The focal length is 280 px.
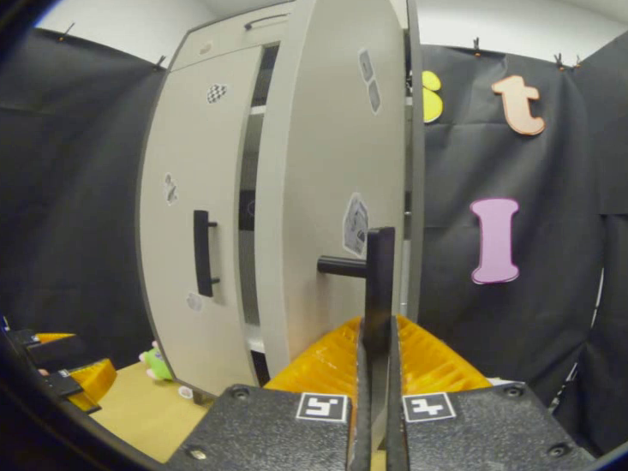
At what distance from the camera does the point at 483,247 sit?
0.740m

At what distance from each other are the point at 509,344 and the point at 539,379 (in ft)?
1.034

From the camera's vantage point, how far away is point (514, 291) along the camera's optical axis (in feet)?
2.346

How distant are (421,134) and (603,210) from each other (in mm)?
874

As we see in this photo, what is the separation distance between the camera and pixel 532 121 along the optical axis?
2.141ft

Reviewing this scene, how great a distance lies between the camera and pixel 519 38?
627 millimetres

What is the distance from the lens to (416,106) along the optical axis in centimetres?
30.0

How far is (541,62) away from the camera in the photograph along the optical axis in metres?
0.606

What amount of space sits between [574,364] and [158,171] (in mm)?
1532

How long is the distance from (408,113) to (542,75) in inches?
38.23

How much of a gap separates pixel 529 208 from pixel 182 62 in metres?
1.080

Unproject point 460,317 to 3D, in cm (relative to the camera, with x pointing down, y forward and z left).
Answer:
(32.3, 78.2, -46.9)

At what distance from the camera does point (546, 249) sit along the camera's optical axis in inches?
26.19

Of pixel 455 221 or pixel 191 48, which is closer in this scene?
pixel 191 48

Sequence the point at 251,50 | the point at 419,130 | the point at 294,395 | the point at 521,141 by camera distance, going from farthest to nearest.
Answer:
the point at 521,141, the point at 251,50, the point at 419,130, the point at 294,395

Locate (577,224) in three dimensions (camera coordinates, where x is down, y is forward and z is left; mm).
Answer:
(-17, 609, -876)

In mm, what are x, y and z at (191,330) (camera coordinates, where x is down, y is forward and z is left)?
(209, 472, 247)

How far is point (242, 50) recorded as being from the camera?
1.278 ft

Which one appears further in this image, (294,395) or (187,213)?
(187,213)

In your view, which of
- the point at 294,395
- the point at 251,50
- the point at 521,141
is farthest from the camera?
the point at 521,141

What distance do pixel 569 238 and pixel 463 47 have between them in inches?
37.61

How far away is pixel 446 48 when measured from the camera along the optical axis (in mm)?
762

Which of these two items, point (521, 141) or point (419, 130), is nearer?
point (419, 130)
